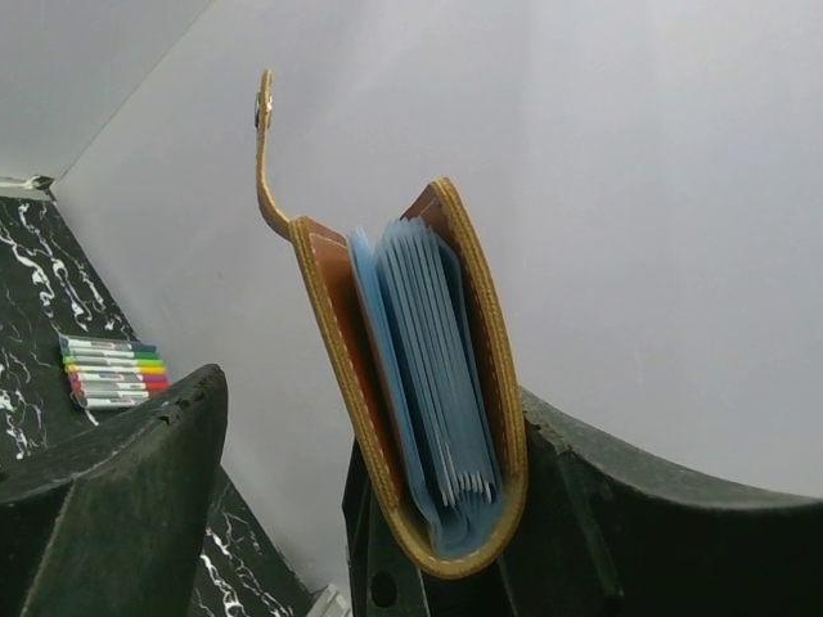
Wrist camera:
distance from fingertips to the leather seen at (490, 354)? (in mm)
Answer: 55 mm
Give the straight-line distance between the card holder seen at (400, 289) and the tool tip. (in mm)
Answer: 54 mm
